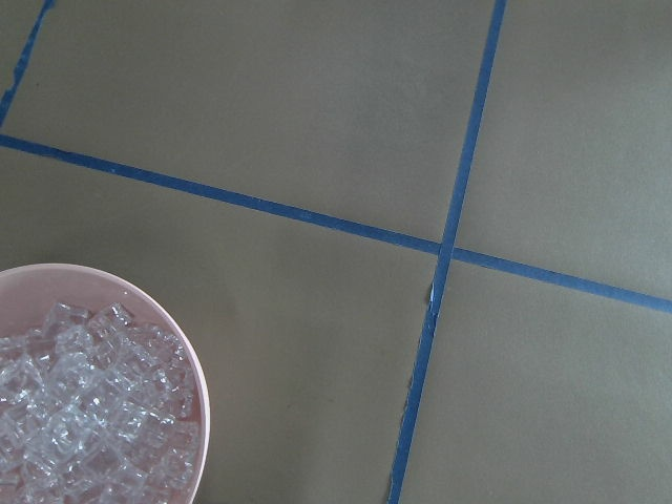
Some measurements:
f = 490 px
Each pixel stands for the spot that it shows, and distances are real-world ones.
Q1. Compute the norm of the vector from point (277, 145) to point (401, 334). Roughly is fine.
A1. Somewhere around 8 inches.

Q2. How far from the camera would you say point (429, 42) is? Roughly is fine.
A2. Close to 17 inches.

Q3. Point (277, 145) — depth? Roughly is fine.
A3. Roughly 17 inches from the viewpoint.

Q4. Depth of point (446, 315) from the viewer? Roughly is fine.
A4. The camera is 16 inches from point (446, 315).

